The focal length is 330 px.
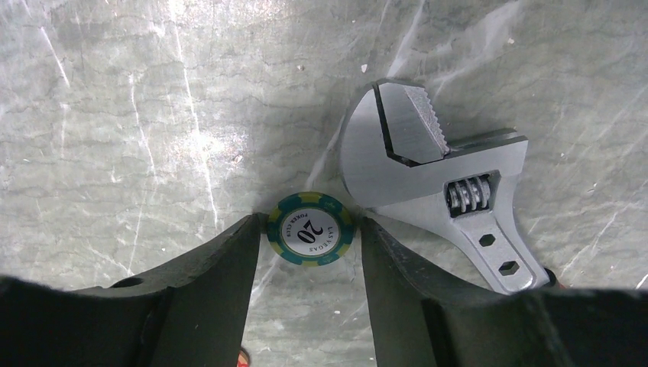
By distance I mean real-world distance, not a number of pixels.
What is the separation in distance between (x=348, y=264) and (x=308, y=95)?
0.275 ft

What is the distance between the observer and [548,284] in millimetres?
151

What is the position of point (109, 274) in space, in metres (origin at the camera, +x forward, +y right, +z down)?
(0.169, -0.111, 0.046)

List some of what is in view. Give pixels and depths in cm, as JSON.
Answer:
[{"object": "red-handled adjustable wrench", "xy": [428, 168], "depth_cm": 12.2}]

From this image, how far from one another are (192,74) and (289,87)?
36 mm

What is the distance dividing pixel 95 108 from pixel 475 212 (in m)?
0.16

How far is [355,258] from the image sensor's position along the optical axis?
6.34 inches

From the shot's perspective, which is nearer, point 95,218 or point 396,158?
point 396,158

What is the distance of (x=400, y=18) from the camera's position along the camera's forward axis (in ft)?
0.37

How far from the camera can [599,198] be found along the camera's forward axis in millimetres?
143

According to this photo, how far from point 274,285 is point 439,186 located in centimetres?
9.7

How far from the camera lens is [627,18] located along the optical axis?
112mm

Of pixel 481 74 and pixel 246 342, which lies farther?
pixel 246 342

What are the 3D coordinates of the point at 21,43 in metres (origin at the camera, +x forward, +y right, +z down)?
(0.119, -0.109, -0.052)

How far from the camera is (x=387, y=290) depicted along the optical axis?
0.298ft

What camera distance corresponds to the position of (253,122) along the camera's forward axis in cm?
13.1

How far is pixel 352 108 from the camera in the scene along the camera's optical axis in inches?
4.66

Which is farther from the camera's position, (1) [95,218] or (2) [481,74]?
(1) [95,218]
